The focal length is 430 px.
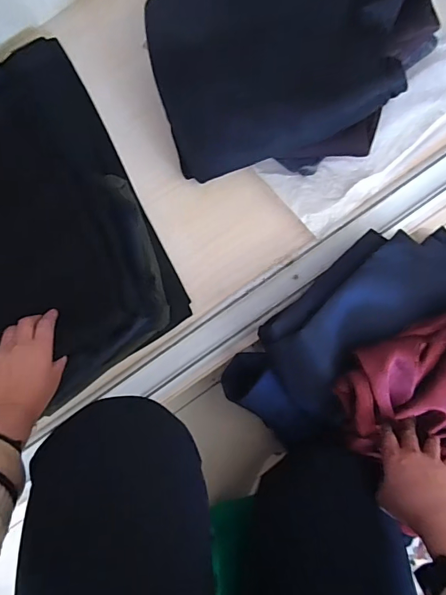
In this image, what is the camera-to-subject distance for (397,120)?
62.2cm

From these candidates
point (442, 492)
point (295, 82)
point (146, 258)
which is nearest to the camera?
point (442, 492)

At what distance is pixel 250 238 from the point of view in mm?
623

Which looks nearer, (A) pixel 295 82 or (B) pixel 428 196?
(A) pixel 295 82

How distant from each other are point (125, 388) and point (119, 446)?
7.13 inches

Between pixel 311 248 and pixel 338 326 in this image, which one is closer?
pixel 338 326

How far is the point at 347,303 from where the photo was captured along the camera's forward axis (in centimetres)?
52.8

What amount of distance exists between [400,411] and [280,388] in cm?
15.4

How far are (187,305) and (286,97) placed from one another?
29.5cm

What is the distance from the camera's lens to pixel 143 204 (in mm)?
629

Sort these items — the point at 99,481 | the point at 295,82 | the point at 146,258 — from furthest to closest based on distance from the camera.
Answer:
the point at 146,258 → the point at 295,82 → the point at 99,481

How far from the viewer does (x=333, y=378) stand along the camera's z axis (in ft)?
1.764

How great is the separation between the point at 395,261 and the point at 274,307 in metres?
0.165

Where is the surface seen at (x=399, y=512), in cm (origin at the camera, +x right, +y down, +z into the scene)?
(19.5, 24.0, 48.0)

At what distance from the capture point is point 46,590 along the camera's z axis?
0.351m

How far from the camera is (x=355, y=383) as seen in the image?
0.520 metres

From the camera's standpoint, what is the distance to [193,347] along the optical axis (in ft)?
1.980

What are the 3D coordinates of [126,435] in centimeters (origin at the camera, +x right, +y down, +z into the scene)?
(-9.5, 13.4, 40.4)

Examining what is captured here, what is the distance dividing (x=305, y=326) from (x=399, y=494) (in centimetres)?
21.4

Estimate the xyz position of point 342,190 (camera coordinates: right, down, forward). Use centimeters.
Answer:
(16.5, -14.7, 60.8)

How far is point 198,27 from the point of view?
0.533 meters

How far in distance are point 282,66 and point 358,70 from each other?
0.087 meters
